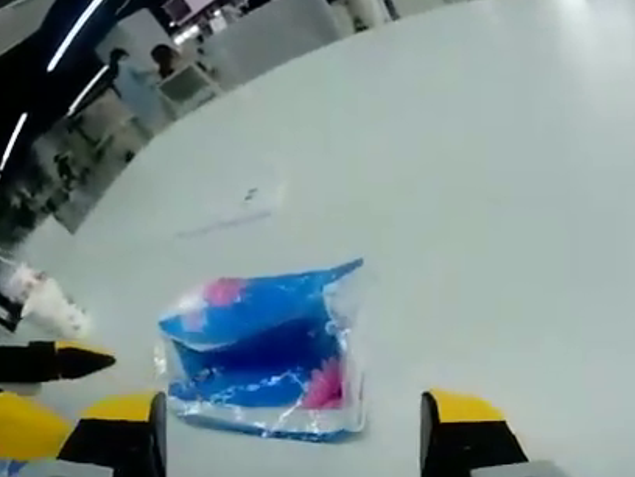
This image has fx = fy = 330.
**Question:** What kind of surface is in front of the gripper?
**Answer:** It is a smooth, pale tabletop with a curved-looking edge.

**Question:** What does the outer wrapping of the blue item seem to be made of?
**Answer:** Thin, shiny plastic

**Question:** Report the point-to-point distance between the spot seen at x=235, y=211 and the spot at x=153, y=209. (in cm) Format: JSON
**Answer:** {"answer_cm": 23.3}

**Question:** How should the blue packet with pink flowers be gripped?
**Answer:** Gently, without crushing it

